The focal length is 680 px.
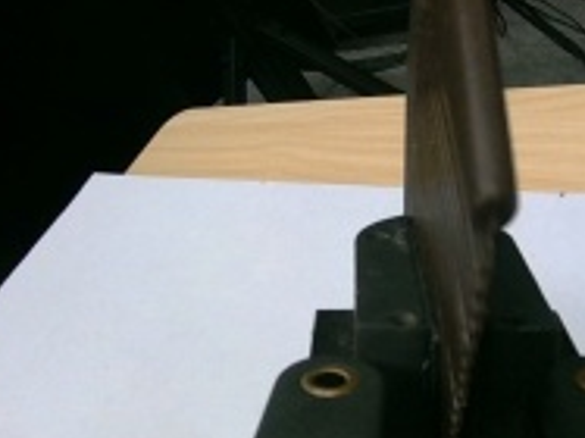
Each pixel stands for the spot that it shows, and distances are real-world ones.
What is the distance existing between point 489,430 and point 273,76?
153.7 centimetres

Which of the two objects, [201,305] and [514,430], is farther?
[201,305]

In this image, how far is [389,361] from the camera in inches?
3.11

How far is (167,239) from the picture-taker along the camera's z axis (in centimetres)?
45.6

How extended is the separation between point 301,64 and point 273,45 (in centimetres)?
7.6

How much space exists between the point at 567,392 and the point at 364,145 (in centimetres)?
38.2

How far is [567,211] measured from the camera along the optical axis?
295 mm

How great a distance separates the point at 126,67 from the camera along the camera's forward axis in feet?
4.737

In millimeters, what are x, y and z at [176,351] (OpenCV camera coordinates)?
(-62, 72, 377)

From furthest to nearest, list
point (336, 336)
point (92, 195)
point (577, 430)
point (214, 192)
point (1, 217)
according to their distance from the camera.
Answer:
1. point (1, 217)
2. point (92, 195)
3. point (214, 192)
4. point (336, 336)
5. point (577, 430)

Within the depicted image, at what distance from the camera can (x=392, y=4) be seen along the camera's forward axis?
1611mm

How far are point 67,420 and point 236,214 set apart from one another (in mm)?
152

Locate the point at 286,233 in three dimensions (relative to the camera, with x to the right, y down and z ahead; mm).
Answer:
(-3, 8, 395)

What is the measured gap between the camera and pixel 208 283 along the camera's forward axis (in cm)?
40.3

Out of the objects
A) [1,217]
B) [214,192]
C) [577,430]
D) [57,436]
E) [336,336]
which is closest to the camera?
[577,430]

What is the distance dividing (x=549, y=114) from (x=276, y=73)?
123.8 cm

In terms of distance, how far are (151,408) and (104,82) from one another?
1151mm

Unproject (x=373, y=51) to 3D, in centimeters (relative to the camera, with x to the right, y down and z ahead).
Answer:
(20.6, -41.8, 169.4)

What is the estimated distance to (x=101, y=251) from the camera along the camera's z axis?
1.605ft

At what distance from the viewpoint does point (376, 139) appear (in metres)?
0.442

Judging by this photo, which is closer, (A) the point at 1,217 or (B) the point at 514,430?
(B) the point at 514,430

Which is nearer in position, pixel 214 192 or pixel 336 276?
pixel 336 276

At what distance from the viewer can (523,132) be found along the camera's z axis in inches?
14.66
